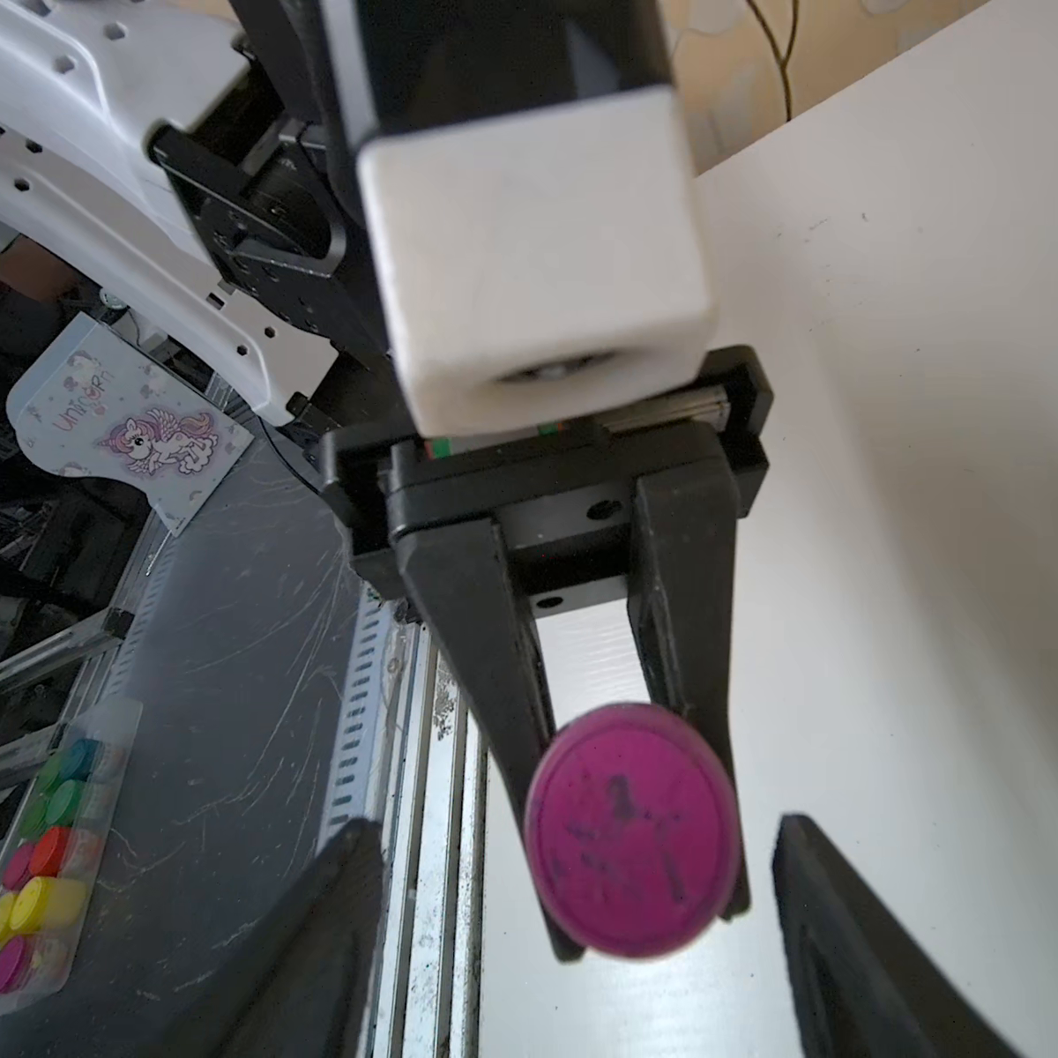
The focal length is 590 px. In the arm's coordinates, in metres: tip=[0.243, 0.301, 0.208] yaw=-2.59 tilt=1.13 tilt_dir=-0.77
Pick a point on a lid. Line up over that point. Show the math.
Lid: at (630, 832)
Spot straight below the gripper: (570, 858)
Gap right in the picture ≈ 0.011 m
Gap up in the picture ≈ 0.003 m
Picture right, in the arm's axes = (cos(yaw), sin(yaw)) = (cos(-2.59), sin(-2.59)) = (-0.852, -0.524)
Picture up, in the arm's axes = (-sin(yaw), cos(yaw)) = (0.524, -0.852)
Move = gap right * picture right + gap up * picture up = 0.011 * (-0.852, -0.524) + 0.003 * (0.524, -0.852) = (-0.008, -0.008) m
Goal = tip + move = (0.243, 0.301) + (-0.008, -0.008) = (0.235, 0.293) m
Distance to move = sqrt((-0.008)^2 + (-0.008)^2) = 0.011 m
Lined up to begin with (within 0.02 m)? 0.011 < 0.02, so yes
